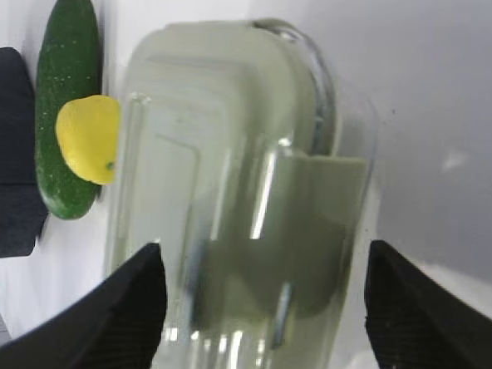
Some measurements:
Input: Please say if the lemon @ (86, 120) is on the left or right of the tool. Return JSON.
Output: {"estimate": "left"}
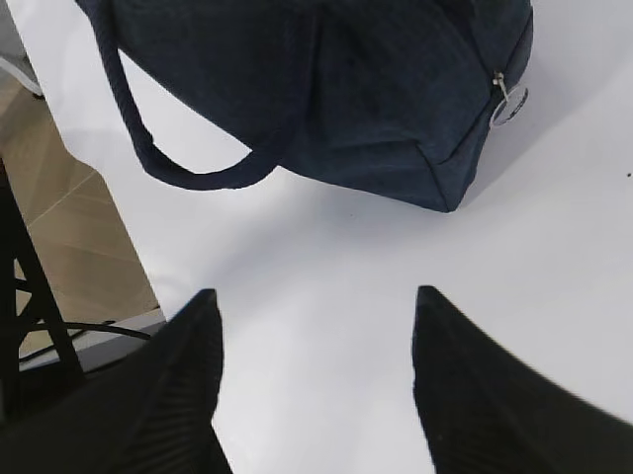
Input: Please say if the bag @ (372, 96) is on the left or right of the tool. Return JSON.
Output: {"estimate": "right"}
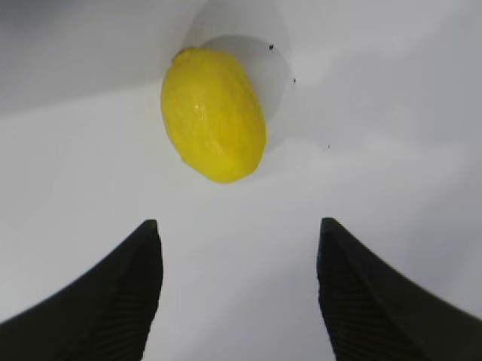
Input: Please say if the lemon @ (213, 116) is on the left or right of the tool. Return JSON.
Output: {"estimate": "left"}
